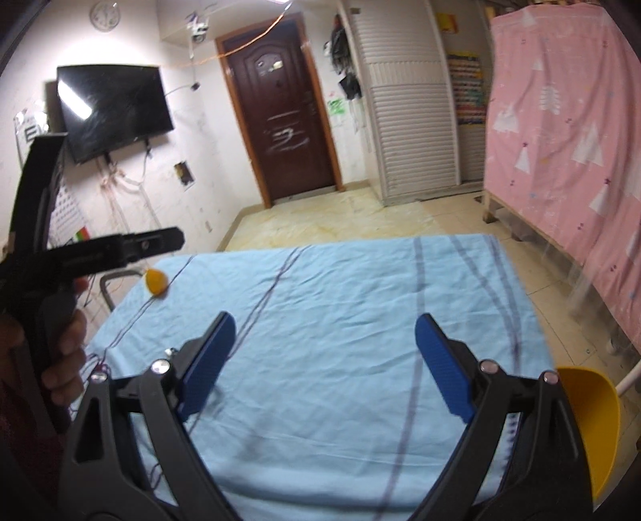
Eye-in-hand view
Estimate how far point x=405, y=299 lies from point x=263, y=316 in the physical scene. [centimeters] The actual distance between point x=263, y=316 and point x=405, y=299 is close to 14 cm.
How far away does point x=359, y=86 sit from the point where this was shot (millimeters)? From where the picture was taken, point x=359, y=86 is about 1566 mm away.
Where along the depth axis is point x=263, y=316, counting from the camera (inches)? In camera coordinates, point x=263, y=316 has a depth of 10 in.
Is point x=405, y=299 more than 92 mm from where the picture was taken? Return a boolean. True
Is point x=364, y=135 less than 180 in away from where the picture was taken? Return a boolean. True
